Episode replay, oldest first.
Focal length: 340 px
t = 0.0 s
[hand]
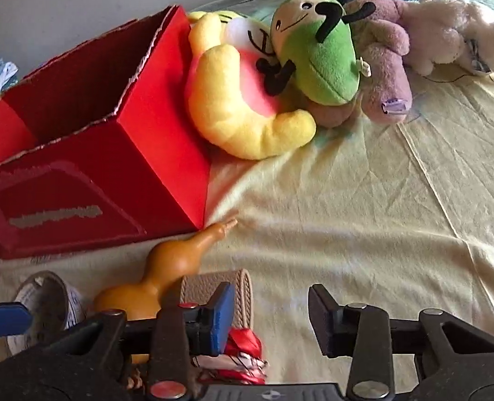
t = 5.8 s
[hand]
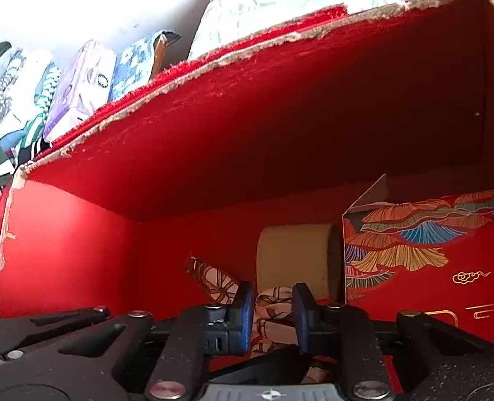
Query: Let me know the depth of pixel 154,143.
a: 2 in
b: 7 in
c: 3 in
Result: b
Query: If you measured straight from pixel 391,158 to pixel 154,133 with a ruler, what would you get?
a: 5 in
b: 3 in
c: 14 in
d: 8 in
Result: a
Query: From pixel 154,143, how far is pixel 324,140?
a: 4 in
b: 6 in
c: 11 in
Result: a
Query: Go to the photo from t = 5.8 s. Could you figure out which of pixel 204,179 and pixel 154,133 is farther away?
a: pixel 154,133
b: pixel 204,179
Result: b
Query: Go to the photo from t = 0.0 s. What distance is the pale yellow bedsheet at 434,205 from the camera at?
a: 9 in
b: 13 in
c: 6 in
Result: a
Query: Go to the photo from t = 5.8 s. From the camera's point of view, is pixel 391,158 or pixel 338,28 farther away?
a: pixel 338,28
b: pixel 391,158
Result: b
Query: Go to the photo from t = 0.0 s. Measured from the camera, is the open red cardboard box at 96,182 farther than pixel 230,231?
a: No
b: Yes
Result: a
